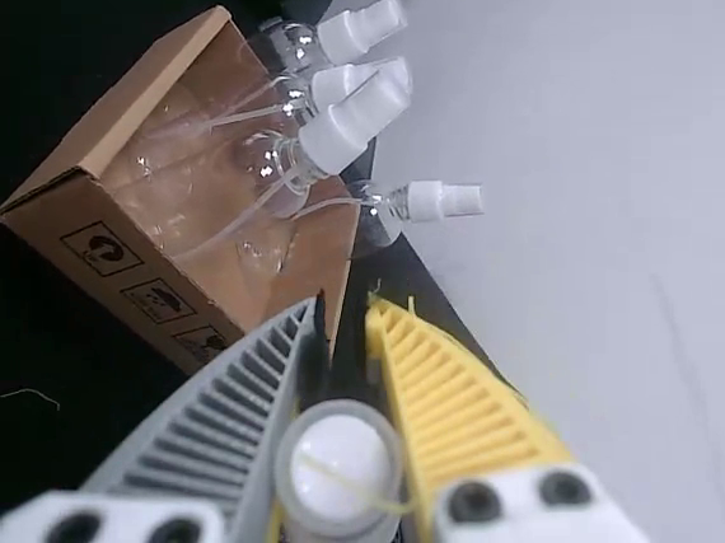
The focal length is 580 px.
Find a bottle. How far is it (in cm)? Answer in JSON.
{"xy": [295, 47], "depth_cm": 28.4}
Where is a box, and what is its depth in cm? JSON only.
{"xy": [191, 310], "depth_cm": 24.2}
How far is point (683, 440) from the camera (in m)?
0.853
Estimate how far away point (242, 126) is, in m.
0.289
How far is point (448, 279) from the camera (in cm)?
112.7
